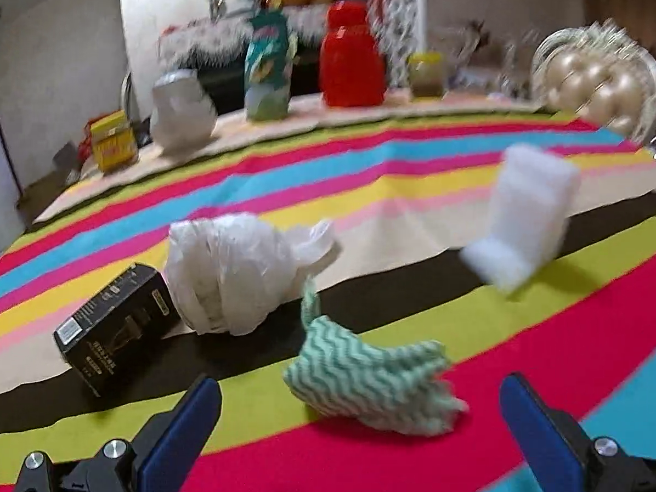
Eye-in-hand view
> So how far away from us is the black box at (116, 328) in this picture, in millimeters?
159 millimeters.
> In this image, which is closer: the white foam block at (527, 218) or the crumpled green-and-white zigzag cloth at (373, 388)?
The crumpled green-and-white zigzag cloth.
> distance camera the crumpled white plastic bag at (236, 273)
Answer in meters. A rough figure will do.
0.17 meters.
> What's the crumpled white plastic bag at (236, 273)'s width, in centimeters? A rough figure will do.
7 centimeters.
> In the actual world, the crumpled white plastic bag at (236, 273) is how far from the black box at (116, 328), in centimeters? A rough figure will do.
8 centimeters.
